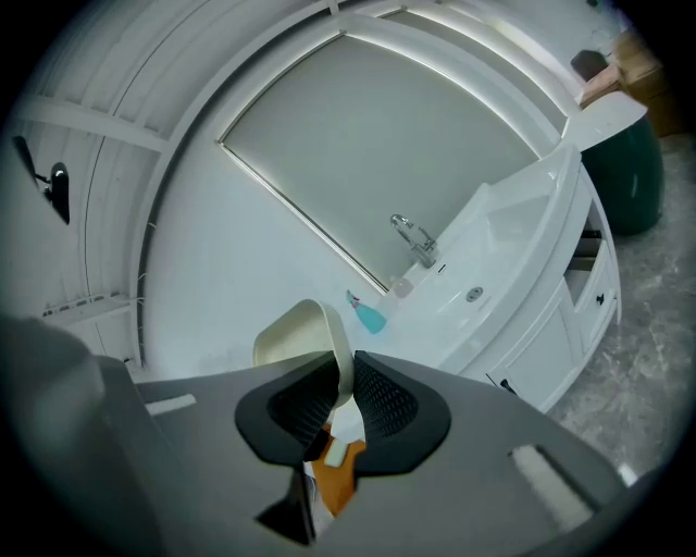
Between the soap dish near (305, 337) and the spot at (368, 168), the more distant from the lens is the spot at (368, 168).
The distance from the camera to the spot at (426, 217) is 81.2 cm.
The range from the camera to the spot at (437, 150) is 74.6 cm.
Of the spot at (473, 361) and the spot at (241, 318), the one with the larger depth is the spot at (241, 318).
